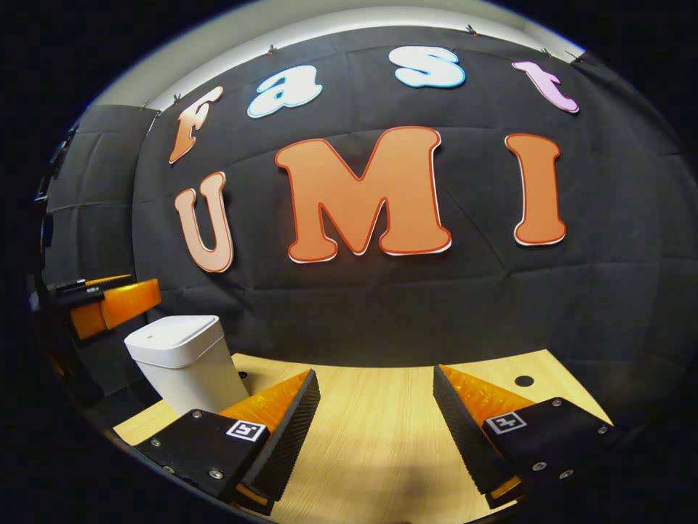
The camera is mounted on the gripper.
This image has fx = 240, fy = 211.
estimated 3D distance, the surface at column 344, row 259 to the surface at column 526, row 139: 555 mm
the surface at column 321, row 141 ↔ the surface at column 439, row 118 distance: 275 mm
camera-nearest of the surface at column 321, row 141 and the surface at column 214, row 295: the surface at column 321, row 141
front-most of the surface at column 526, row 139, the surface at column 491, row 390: the surface at column 491, row 390
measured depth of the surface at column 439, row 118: 393 mm
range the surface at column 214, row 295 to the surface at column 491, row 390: 745 mm
